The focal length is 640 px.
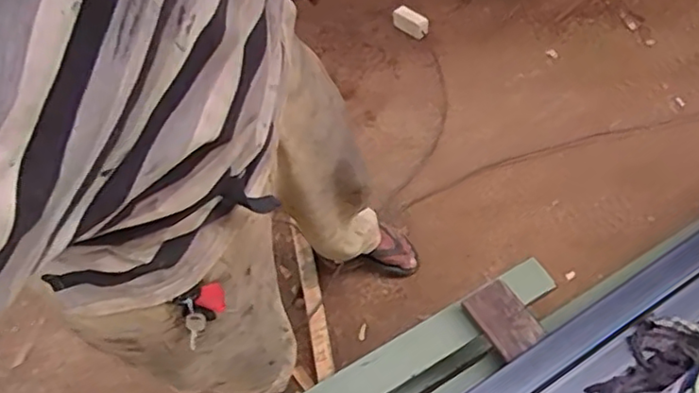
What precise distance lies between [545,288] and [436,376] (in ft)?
0.954

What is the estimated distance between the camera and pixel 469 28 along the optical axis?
1909 mm

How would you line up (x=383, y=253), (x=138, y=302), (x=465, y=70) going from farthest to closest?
(x=465, y=70)
(x=383, y=253)
(x=138, y=302)

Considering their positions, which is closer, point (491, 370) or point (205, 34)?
point (205, 34)

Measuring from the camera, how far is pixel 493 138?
1.712m

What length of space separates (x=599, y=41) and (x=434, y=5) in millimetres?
502

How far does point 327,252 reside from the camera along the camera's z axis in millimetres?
1106

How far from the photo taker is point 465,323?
1172mm

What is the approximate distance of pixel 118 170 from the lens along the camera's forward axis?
39.1 centimetres

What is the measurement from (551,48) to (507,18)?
7.51 inches

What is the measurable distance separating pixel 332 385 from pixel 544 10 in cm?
139.1

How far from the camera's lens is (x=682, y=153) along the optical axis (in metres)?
1.652

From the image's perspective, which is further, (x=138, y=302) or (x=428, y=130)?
(x=428, y=130)

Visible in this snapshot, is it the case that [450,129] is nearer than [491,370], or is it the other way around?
[491,370]

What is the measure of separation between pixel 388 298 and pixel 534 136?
63.5 centimetres

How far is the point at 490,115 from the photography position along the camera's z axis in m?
1.756

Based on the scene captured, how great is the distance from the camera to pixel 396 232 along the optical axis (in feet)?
4.827

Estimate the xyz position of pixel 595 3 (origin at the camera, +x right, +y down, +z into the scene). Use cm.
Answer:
(75.3, -59.1, 194.9)

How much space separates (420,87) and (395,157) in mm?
255

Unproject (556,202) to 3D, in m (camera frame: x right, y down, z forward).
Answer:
(0.512, 0.015, 1.572)

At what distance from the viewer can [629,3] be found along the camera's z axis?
6.347ft

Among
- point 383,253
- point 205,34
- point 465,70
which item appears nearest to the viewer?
point 205,34

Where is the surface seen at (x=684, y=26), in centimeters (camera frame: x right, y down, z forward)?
(98.4, -49.8, 187.0)
